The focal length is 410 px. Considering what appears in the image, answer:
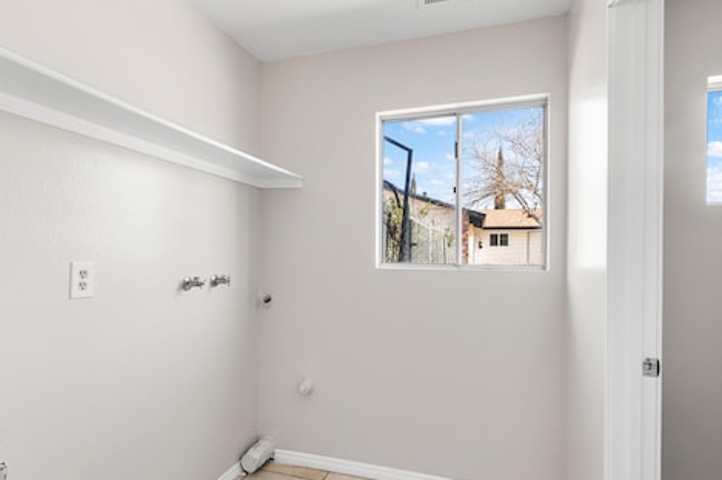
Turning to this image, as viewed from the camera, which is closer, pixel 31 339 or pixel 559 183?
pixel 31 339

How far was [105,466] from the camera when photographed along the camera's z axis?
4.93ft

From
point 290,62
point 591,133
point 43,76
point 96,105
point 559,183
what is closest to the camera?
point 43,76

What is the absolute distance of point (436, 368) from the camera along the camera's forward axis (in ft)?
7.35

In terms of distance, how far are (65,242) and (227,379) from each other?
1182 millimetres

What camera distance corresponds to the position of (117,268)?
156 centimetres

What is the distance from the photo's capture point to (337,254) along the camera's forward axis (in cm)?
241

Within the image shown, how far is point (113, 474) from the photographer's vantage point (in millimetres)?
1536

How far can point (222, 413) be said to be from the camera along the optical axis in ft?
7.16

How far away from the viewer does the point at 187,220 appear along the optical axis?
1936 millimetres

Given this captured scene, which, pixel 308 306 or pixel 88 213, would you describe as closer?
pixel 88 213

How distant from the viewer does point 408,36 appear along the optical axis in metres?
2.29

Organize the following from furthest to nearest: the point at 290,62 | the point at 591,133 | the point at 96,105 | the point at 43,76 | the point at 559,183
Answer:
the point at 290,62
the point at 559,183
the point at 591,133
the point at 96,105
the point at 43,76

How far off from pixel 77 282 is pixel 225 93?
1296 millimetres

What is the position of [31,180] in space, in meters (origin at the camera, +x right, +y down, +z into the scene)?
(-1.03, -0.18, 1.25)

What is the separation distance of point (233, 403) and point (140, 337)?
83 centimetres

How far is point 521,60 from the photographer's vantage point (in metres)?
2.17

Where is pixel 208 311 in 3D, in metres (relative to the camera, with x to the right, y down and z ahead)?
(-0.79, 0.37, 2.08)

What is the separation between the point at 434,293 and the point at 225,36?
5.96ft

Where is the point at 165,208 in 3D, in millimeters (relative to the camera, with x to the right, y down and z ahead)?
(-873, -138, 1803)

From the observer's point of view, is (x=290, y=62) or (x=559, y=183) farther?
(x=290, y=62)

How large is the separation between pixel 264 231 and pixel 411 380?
1.24m

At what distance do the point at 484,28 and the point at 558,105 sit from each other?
0.57m
